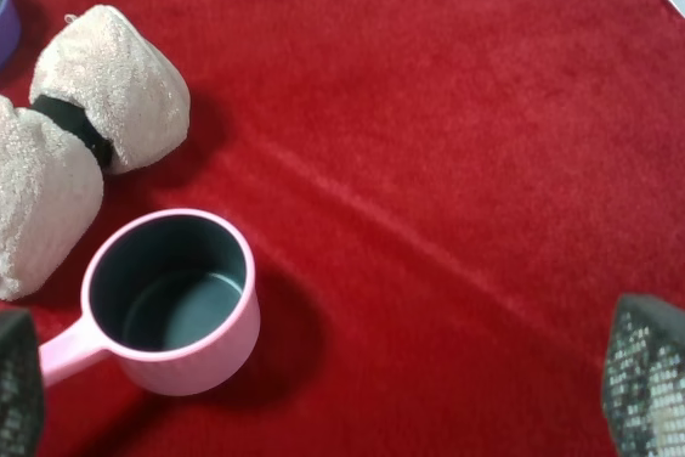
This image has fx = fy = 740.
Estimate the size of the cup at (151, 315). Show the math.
Actual size: about 8.9 cm
Edges: (146, 388), (159, 211)
Apparent size = sqrt((159 - 146)^2 + (388 - 211)^2) = 177 px
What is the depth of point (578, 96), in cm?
50.5
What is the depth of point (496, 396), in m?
0.371
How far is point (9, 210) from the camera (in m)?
0.381
